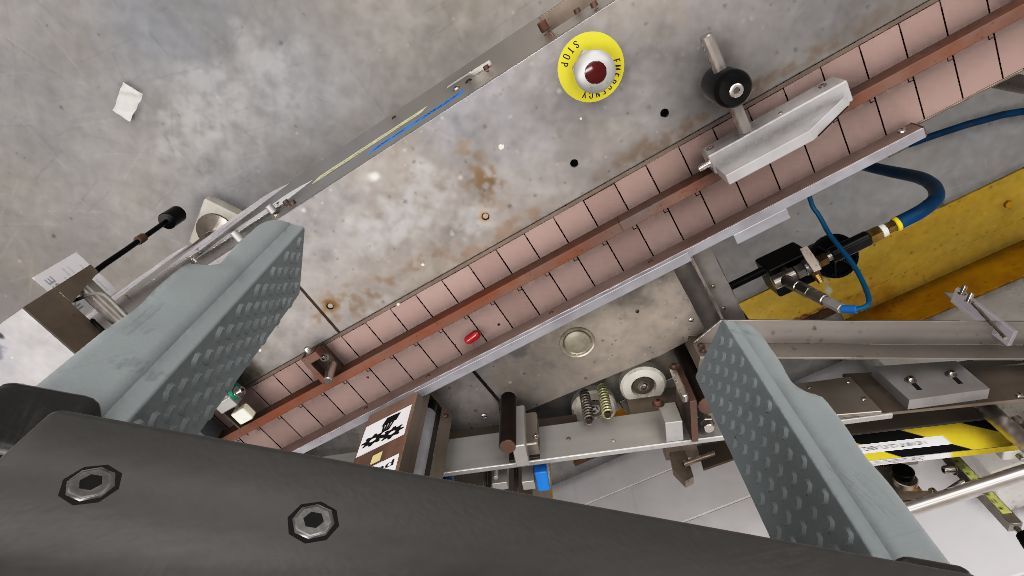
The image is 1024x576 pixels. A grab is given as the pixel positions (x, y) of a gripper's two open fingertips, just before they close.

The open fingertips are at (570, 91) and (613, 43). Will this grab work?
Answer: Yes

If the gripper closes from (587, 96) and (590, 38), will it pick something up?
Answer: Yes

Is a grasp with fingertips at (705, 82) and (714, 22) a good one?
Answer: No

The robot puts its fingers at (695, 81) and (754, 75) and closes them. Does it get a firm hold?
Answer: Yes

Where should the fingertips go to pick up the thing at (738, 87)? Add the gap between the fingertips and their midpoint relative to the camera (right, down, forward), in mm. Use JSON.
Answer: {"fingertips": [[684, 81], [763, 61]], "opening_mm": 75, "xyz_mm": [203, -207, 547]}

